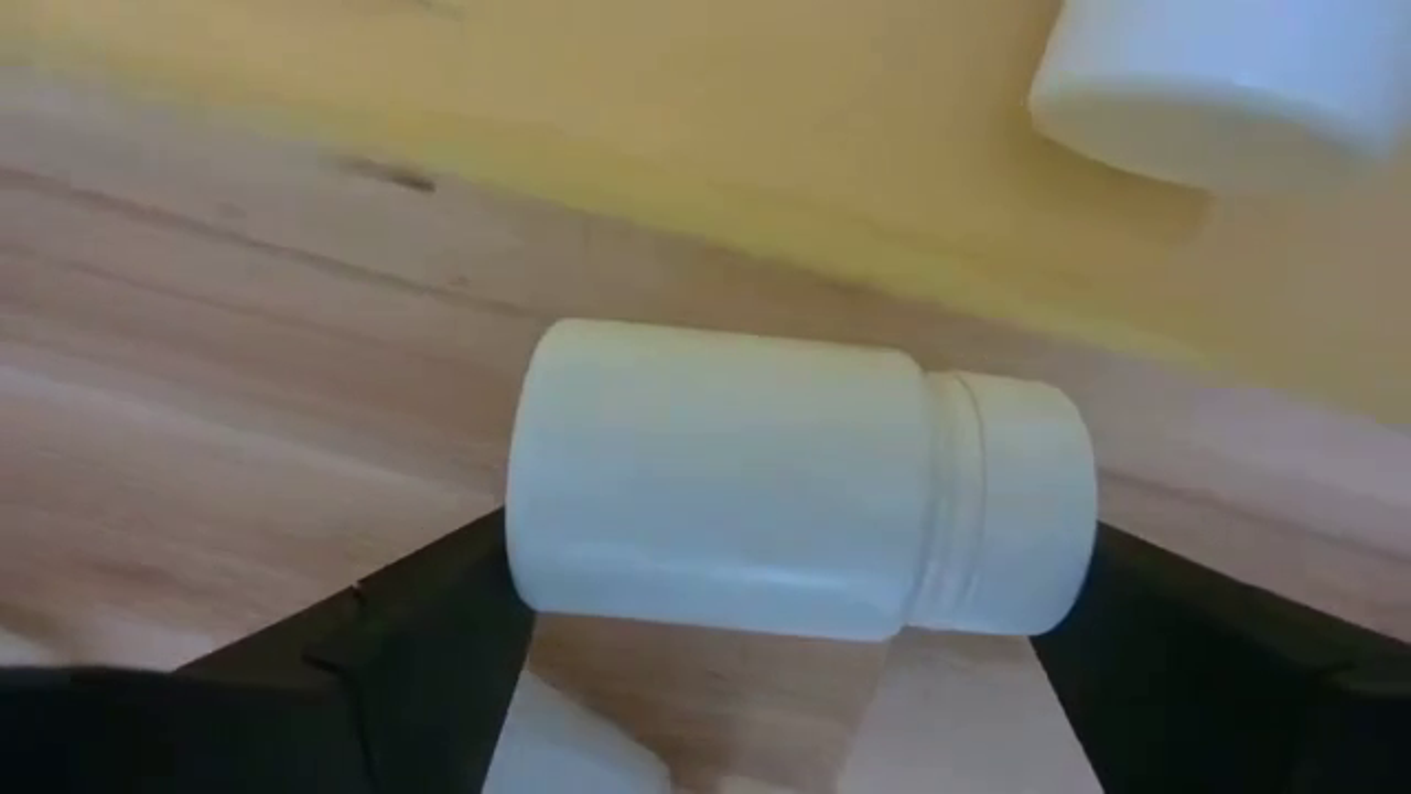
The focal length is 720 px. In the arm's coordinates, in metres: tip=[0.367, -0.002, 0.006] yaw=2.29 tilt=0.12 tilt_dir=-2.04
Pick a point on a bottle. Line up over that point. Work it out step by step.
Bottle: pixel (781, 486)
Spot straight below the gripper: (778, 522)
Gap right in the picture ≈ -0.001 m
Gap up in the picture ≈ 0.016 m
Picture right, in the arm's axes = (cos(yaw), sin(yaw)) = (cos(2.29), sin(2.29)) = (-0.659, 0.752)
Picture up, in the arm's axes = (-sin(yaw), cos(yaw)) = (-0.752, -0.659)
Move = gap right × picture right + gap up × picture up = -0.001 × (-0.659, 0.752) + 0.016 × (-0.752, -0.659) = (-0.011, -0.011) m
New position = tip + move = (0.367, -0.002) + (-0.011, -0.011) = (0.356, -0.013) m
Distance to move = √((-0.011)² + (-0.011)²) = 0.016 m
Lined up to begin with (within 0.02 m)? 0.016 < 0.02, so yes
